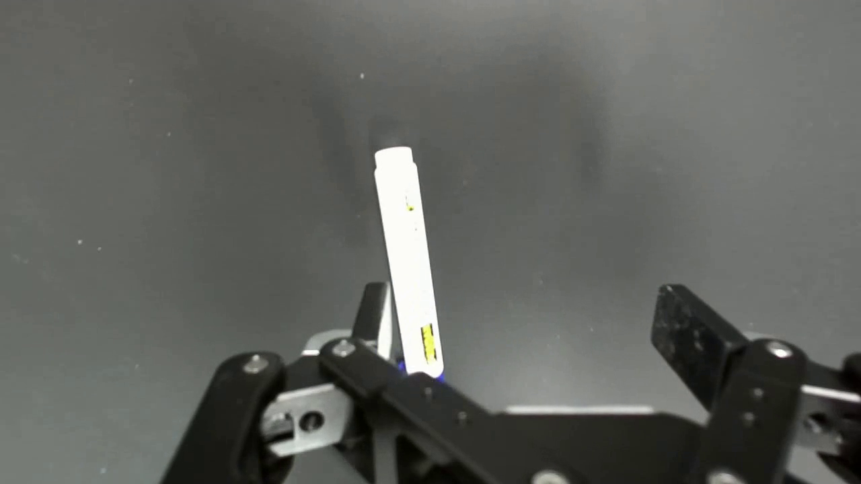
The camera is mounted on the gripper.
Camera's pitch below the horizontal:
69°
